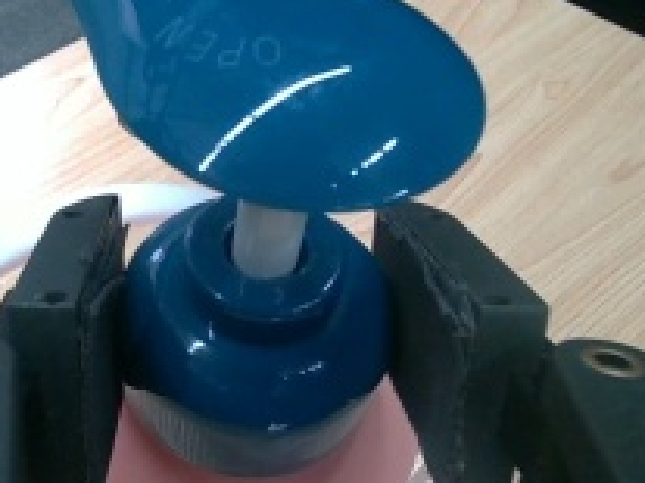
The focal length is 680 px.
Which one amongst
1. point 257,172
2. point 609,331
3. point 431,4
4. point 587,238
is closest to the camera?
point 257,172

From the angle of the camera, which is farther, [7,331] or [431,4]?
[431,4]

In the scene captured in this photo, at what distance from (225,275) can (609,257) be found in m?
0.276

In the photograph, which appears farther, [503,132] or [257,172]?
[503,132]

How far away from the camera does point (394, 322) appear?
0.101 metres

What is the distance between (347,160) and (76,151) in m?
0.299

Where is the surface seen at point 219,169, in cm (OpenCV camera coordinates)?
(-1.0, -0.7, 6.3)

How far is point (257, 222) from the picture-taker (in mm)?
77

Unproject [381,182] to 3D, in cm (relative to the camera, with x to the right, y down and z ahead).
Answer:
(0.5, -0.5, 6.5)

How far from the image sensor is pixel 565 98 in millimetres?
389

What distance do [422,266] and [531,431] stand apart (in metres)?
0.024

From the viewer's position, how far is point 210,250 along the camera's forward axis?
3.29 inches

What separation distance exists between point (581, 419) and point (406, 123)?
33 mm

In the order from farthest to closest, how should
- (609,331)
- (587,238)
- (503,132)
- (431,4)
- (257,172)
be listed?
(431,4) > (503,132) > (587,238) > (609,331) > (257,172)

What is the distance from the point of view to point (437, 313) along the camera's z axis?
8.8 cm

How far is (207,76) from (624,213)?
1.028ft

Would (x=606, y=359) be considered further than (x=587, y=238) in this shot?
No

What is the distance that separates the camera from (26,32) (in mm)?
1398

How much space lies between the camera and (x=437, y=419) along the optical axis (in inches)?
3.48

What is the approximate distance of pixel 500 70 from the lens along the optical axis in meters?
0.400

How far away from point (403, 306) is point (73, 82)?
0.322 metres

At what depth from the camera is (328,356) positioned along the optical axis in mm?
86

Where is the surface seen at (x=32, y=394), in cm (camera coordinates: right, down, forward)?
(-3.3, 1.8, 7.3)
